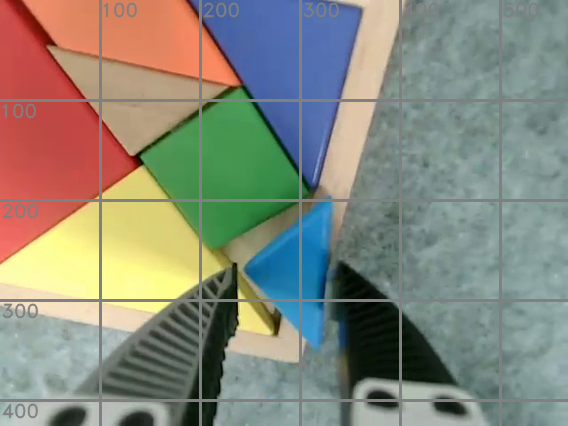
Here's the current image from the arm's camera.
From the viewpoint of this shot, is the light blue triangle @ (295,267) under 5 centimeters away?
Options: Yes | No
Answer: No
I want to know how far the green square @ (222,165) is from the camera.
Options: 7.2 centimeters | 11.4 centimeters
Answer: 11.4 centimeters
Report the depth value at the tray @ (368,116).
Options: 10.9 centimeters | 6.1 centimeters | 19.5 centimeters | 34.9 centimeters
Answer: 10.9 centimeters
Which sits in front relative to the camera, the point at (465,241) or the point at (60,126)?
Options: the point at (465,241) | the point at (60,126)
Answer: the point at (60,126)
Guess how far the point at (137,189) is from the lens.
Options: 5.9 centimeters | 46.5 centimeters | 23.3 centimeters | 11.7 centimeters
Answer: 11.7 centimeters
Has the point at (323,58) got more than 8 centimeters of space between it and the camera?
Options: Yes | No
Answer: Yes
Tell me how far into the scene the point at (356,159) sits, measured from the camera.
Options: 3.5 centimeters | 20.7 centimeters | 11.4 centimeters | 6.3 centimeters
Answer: 11.4 centimeters
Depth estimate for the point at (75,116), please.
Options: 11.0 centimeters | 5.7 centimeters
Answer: 11.0 centimeters
